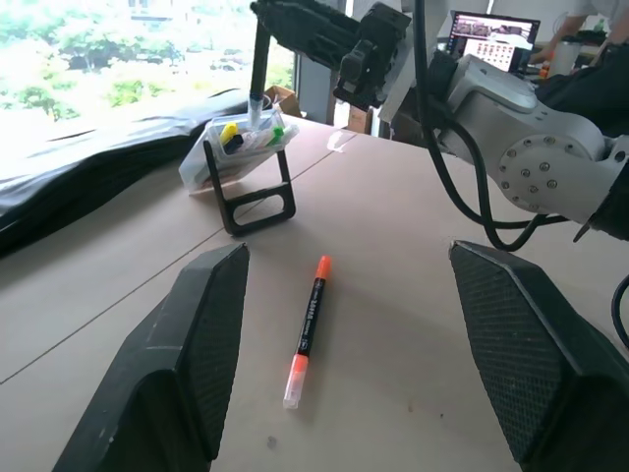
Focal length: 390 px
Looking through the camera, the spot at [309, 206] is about 0.434 m away.
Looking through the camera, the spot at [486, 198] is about 0.246 m away.
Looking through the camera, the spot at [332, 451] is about 0.211 m away.
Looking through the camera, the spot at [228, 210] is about 0.362 m away.
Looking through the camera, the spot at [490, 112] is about 0.227 m away.
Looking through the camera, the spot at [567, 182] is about 0.224 m away.
